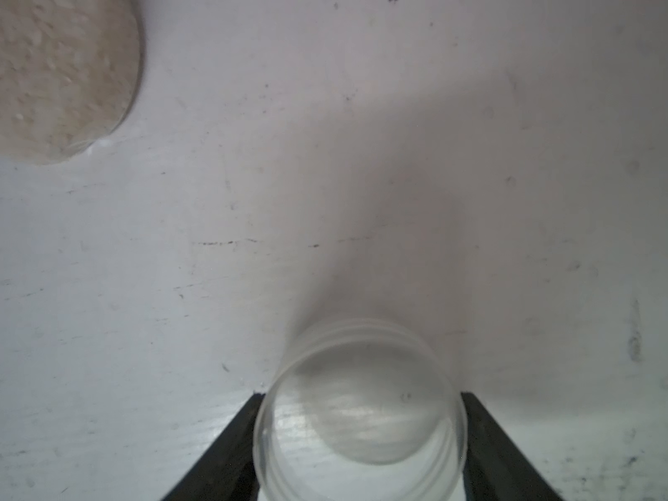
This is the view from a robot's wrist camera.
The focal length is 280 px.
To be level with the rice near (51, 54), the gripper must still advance 33 millimeters.
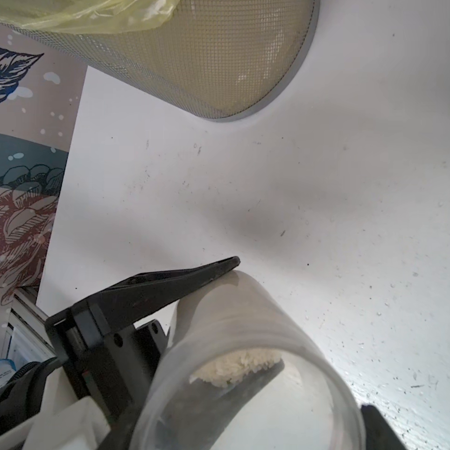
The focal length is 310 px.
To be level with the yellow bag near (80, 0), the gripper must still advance 152 millimeters.
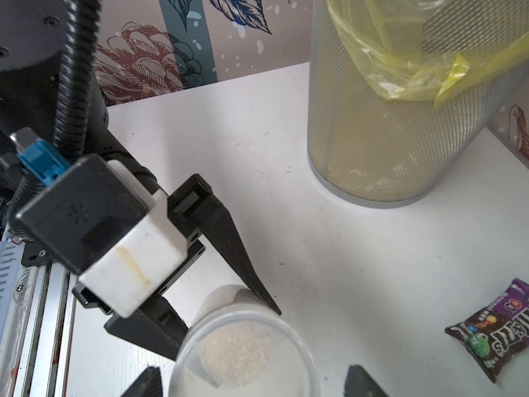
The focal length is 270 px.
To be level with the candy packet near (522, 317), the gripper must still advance 164 millimeters.
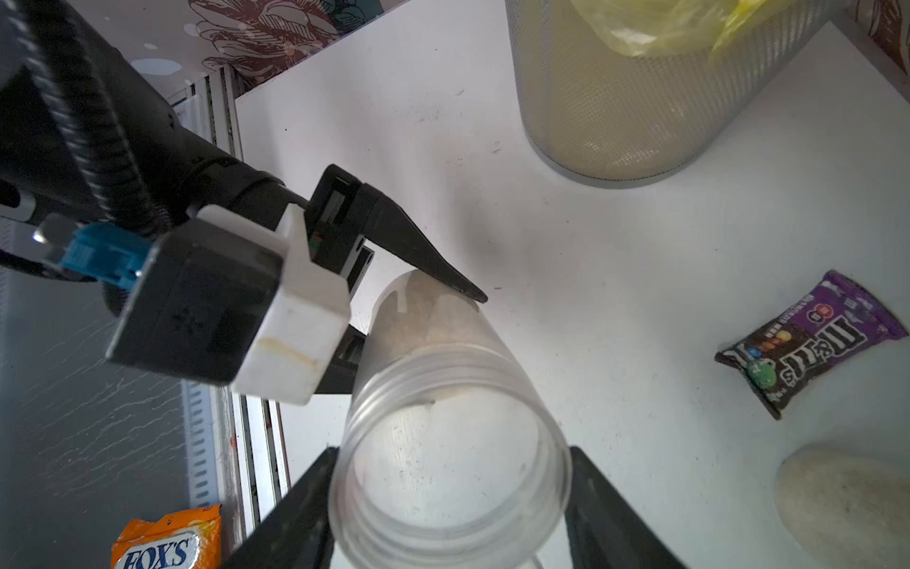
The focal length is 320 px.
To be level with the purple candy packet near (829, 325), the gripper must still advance 157 millimeters.
